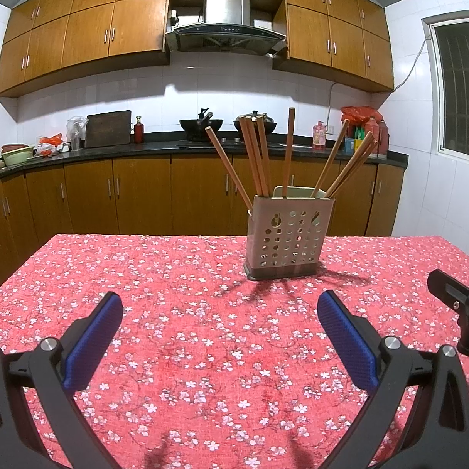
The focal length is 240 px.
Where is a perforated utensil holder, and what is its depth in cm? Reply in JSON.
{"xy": [287, 230], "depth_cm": 35.7}
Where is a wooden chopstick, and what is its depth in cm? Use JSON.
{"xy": [210, 130], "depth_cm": 26.6}
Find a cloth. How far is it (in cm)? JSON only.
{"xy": [220, 369], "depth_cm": 22.5}
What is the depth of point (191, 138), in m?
1.629
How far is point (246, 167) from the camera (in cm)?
147.0
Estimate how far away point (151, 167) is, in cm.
139.5
